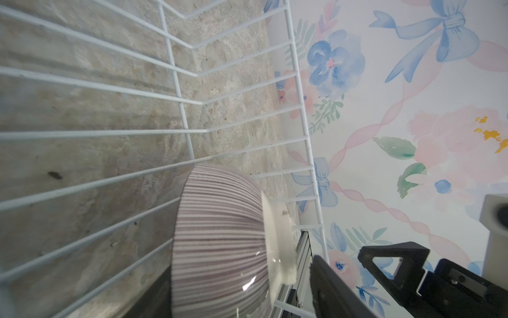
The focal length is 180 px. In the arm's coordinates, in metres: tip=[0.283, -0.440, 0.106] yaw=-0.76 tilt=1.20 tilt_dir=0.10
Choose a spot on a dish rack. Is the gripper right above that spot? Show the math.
Dish rack: at (76, 189)
Where the gripper would land: (146, 254)
Gap right in the picture ~ -0.051 m
Gap up in the picture ~ 0.040 m
Picture right, in the arm's axes = (cos(yaw), sin(yaw)) = (cos(-0.76), sin(-0.76)) = (0.725, -0.689)
Picture up, in the arm's axes = (-sin(yaw), cos(yaw)) = (0.689, 0.725)
Move = gap right * picture right + gap up * picture up = -0.051 * (0.725, -0.689) + 0.040 * (0.689, 0.725) = (-0.009, 0.064) m
Target = tip + move = (0.283, -0.440) + (-0.009, 0.064) = (0.274, -0.376) m
Length of the move = sqrt((-0.009)**2 + 0.064**2) = 0.065 m
Lined up (within 0.02 m)? 0.065 >= 0.02, so no
